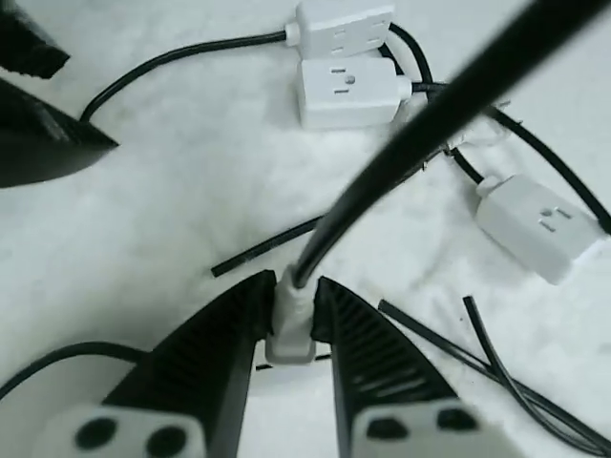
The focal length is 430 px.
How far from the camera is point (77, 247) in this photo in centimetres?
18.3

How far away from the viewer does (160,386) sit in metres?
0.09

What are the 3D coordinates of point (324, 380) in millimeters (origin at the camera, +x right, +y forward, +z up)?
(4, 176, -62)

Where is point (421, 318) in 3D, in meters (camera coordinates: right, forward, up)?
(0.048, 0.192, -0.040)

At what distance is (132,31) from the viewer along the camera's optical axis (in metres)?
0.23

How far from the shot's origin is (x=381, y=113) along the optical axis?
213 millimetres

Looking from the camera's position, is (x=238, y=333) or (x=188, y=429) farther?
(x=238, y=333)

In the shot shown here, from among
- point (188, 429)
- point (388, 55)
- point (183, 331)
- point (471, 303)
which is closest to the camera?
point (188, 429)

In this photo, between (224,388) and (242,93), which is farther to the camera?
(242,93)

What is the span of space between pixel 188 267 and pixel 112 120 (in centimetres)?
8.4

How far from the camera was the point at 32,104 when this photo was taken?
0.11 m

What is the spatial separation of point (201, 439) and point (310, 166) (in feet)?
0.52

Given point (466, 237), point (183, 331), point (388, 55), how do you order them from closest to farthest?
1. point (183, 331)
2. point (466, 237)
3. point (388, 55)

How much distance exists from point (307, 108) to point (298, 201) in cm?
4.4

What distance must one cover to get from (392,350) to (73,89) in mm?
202

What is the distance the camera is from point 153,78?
0.22 metres

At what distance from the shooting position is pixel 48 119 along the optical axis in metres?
0.11

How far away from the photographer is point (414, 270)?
20.0 cm

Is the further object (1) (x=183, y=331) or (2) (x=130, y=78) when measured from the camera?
(2) (x=130, y=78)

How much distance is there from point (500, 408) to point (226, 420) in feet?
0.46

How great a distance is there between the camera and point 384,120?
0.722 ft

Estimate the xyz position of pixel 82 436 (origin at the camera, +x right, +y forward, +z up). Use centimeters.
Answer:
(-3.8, 7.0, -3.4)

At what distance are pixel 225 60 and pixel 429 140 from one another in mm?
198
